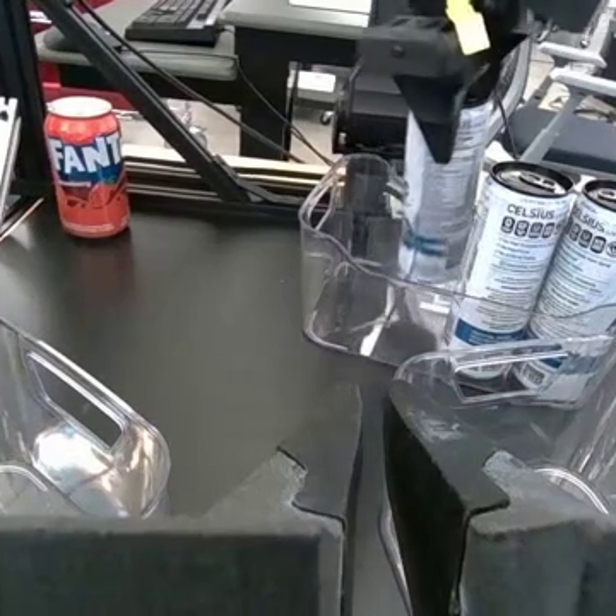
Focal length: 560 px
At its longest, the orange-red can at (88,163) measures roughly 13.0 centimetres.
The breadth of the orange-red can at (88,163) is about 6.3 centimetres.
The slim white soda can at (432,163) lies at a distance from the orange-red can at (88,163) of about 31.1 centimetres.
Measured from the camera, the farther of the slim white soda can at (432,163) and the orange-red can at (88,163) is the orange-red can.
